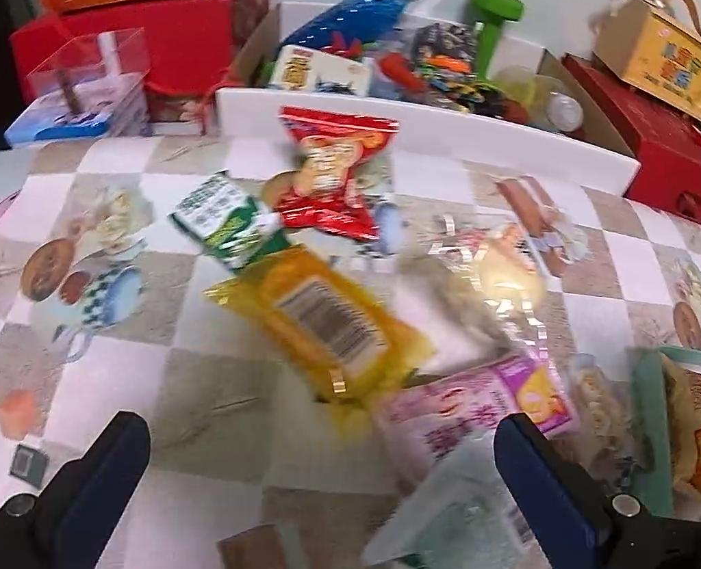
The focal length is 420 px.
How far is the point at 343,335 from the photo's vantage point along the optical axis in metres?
0.177

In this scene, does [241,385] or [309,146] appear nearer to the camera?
[241,385]

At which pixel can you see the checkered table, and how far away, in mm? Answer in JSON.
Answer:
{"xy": [102, 347], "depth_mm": 206}

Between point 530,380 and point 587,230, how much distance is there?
0.184 m

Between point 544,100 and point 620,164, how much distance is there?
4.81 inches

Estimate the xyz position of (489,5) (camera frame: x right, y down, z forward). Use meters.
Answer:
(0.193, -0.374, 0.452)

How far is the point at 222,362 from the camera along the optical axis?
8.37 inches

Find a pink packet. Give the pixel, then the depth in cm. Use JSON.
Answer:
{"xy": [478, 409], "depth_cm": 17.9}

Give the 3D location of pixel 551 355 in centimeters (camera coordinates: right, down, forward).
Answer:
(12.8, 4.4, 24.2)

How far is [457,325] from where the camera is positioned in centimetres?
24.6

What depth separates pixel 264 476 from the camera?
0.591 ft

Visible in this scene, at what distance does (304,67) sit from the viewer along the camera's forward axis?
0.407m

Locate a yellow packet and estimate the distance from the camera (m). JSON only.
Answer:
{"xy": [321, 327], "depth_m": 0.180}

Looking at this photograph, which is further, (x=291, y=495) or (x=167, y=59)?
(x=167, y=59)

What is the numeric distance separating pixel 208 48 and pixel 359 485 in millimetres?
433

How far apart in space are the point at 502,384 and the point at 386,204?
153 millimetres

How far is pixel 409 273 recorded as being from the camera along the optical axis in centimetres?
26.4

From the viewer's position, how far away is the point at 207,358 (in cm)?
21.3

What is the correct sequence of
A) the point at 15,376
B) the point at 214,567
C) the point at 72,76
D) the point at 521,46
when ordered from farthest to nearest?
the point at 521,46
the point at 72,76
the point at 15,376
the point at 214,567

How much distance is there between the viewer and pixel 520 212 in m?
0.306
